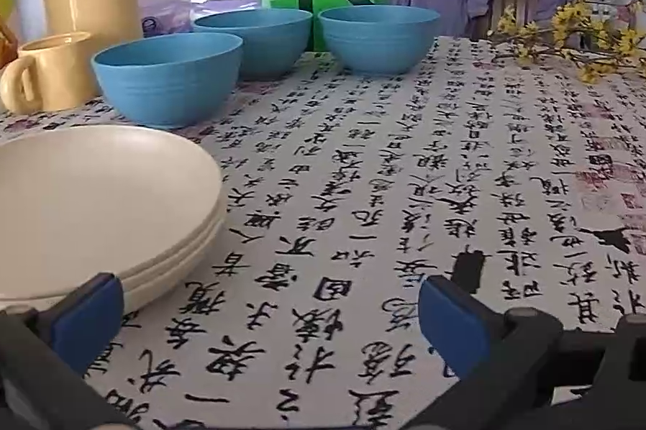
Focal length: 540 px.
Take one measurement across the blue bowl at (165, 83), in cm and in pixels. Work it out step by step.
Physical span ≈ 12.7 cm
Edges: (101, 89), (237, 74)
Apparent span = √((237 − 101)² + (89 − 74)²) = 137 px
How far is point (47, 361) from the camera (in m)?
0.072
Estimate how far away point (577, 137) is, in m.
0.426
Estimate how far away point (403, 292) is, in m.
0.262
